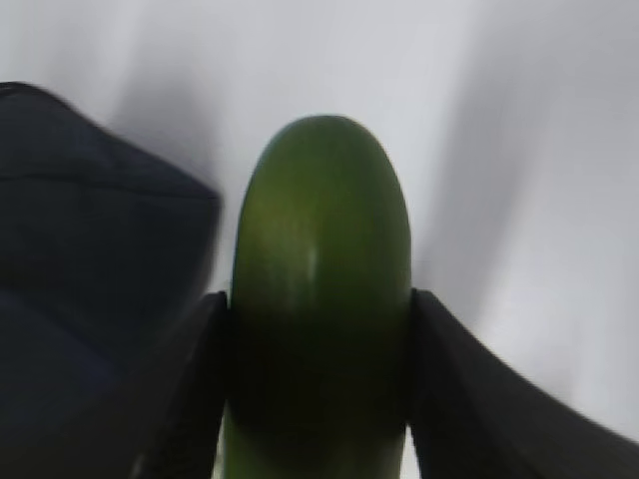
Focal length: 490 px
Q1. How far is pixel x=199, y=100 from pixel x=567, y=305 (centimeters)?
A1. 30

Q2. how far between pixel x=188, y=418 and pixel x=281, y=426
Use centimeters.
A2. 3

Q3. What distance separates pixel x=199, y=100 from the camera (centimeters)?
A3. 40

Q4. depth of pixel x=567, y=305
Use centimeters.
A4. 29

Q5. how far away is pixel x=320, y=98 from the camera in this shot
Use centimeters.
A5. 36

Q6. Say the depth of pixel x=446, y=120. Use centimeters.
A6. 32

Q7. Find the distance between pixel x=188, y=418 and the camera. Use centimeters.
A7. 8

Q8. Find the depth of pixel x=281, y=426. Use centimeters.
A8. 10

